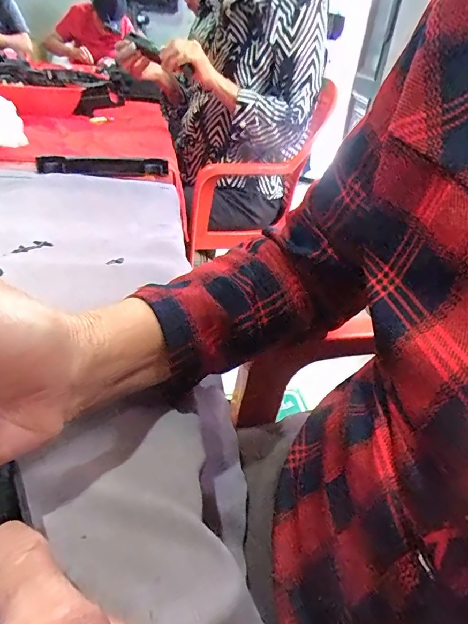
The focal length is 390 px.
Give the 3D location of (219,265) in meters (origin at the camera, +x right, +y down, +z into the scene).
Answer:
(-0.011, -0.034, 0.282)

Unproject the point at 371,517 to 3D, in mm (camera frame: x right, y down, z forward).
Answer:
(68, 103, 196)

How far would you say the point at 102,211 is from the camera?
1.603 ft

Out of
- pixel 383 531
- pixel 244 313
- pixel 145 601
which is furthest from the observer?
pixel 244 313

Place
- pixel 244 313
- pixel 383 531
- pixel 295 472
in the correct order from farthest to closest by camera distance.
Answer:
1. pixel 295 472
2. pixel 244 313
3. pixel 383 531

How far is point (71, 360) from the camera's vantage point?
168 mm

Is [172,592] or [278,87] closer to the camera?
[172,592]

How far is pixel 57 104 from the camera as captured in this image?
3.003 feet

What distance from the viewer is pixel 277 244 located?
0.30 meters

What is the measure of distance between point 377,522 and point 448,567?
3.9cm

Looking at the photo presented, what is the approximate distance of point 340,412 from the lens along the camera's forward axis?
0.28 meters

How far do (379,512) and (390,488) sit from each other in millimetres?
13

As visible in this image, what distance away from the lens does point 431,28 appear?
7.27 inches

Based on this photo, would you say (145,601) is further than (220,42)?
No

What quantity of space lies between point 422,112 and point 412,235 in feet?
0.19

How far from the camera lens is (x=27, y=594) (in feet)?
0.38

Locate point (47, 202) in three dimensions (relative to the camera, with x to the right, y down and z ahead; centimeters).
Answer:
(-23.1, -13.6, 48.9)

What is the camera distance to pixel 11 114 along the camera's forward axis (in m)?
0.84

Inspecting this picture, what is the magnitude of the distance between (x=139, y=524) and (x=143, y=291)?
124mm

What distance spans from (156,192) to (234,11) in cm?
58.0

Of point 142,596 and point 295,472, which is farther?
point 295,472

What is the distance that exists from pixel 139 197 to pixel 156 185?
0.247 ft

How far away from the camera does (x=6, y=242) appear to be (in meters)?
0.40
